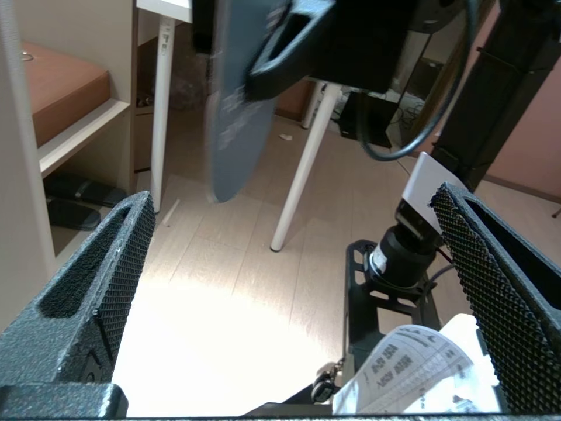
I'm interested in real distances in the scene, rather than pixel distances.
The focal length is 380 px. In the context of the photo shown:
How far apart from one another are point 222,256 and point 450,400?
106.1 centimetres

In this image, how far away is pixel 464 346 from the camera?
1.023 ft

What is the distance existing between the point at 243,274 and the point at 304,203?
0.529 m

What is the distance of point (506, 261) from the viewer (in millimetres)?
88

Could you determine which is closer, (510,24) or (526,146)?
(510,24)

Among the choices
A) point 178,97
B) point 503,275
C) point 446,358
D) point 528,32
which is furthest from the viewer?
point 178,97

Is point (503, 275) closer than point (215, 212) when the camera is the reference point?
Yes

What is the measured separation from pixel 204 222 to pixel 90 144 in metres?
0.466

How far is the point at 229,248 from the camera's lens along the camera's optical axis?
134.7 centimetres

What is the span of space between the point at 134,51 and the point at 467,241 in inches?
43.88

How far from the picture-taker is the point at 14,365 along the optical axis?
0.206 ft

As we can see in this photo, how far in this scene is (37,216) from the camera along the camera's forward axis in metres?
0.457

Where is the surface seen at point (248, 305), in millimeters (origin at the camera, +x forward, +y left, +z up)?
(1197, 106, -302)

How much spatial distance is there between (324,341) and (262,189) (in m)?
0.730

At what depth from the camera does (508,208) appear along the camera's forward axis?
2146 mm

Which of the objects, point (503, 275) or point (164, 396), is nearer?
point (503, 275)

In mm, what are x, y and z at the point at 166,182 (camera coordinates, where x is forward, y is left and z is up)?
(1504, 466, 115)

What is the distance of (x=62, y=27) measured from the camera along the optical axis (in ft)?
3.215

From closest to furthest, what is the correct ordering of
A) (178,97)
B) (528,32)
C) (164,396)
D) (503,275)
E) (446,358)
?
1. (503,275)
2. (446,358)
3. (528,32)
4. (164,396)
5. (178,97)

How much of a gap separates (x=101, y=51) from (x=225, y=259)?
2.403 ft

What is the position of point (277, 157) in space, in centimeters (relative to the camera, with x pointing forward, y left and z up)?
(190.8, 2.2, 26.5)

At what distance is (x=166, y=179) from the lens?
151.7cm

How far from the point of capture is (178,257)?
1242mm
